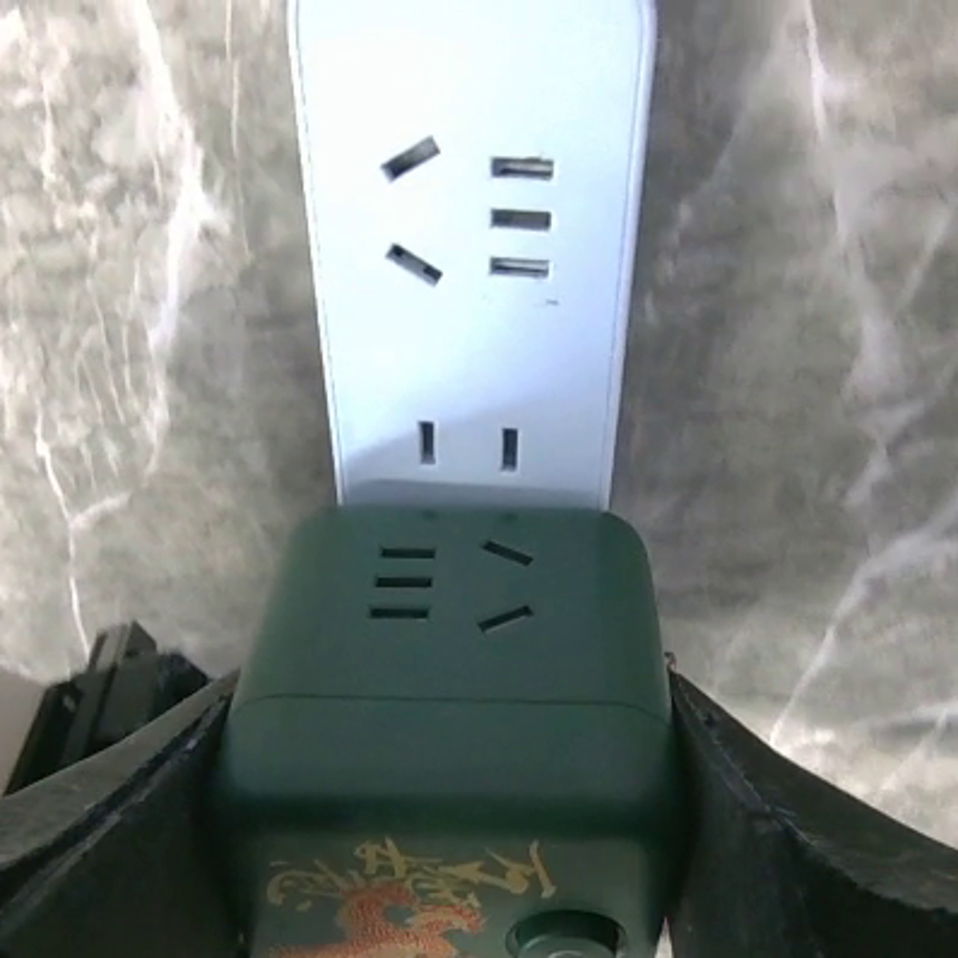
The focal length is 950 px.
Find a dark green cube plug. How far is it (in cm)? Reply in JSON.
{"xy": [448, 795], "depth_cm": 10.7}
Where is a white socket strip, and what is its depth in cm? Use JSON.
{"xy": [475, 131], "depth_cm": 11.5}
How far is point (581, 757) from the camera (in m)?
0.110
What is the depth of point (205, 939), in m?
0.116
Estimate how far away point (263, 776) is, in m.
0.110
